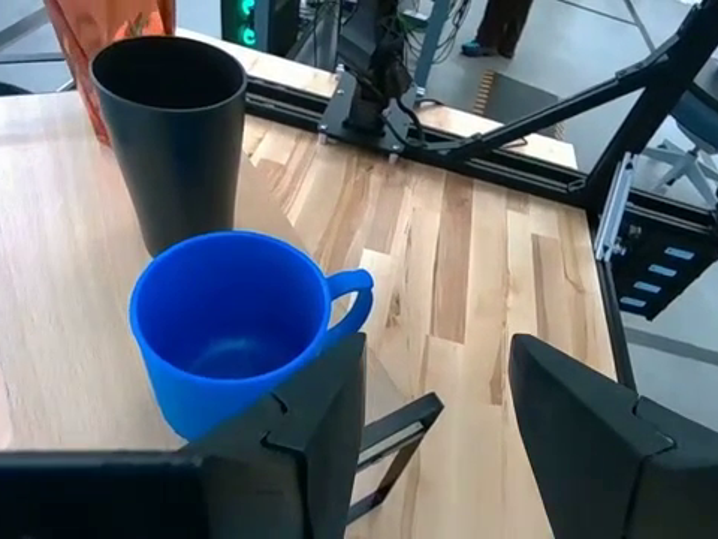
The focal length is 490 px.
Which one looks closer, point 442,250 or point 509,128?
point 442,250

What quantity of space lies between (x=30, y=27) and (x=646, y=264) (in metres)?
2.906

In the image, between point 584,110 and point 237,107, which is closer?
point 237,107

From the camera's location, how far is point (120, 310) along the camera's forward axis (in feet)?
1.028

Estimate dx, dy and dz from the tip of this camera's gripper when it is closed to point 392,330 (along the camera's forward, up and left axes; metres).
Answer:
(0.406, -0.044, -0.017)

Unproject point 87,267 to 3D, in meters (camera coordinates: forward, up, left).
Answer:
(0.330, 0.001, 0.175)

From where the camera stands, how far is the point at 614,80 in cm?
59.2

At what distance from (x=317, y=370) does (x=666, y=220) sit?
2.623 ft

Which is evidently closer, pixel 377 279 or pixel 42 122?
pixel 42 122

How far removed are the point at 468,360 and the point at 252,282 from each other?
0.309 metres

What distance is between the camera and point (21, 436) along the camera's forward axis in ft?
0.843

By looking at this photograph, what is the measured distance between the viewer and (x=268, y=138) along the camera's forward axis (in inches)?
27.32

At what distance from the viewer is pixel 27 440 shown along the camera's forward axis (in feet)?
0.838

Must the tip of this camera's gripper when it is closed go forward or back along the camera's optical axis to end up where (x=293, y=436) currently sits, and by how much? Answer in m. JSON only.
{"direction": "back", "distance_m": 0.044}

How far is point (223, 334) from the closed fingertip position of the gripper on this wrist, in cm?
20.5

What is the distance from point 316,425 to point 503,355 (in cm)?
48.4

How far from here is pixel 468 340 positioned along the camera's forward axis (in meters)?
0.521

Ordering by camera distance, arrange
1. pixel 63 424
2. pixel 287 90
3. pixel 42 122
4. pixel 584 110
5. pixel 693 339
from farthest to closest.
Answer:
1. pixel 693 339
2. pixel 287 90
3. pixel 584 110
4. pixel 42 122
5. pixel 63 424

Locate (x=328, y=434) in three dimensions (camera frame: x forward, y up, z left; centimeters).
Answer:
(6.9, -2.3, 0.4)

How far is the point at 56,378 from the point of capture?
279mm

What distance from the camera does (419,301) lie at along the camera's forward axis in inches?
21.46

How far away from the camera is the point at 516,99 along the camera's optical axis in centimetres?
278.8

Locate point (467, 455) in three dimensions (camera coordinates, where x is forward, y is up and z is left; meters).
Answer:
(0.434, -0.171, -0.100)

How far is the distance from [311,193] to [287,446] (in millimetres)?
587

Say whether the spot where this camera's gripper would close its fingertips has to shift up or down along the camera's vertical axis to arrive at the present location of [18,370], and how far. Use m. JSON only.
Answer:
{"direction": "down", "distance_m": 0.035}

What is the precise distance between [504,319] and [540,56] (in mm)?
3302

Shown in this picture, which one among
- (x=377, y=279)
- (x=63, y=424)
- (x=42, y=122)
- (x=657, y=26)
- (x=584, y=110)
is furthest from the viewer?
(x=657, y=26)
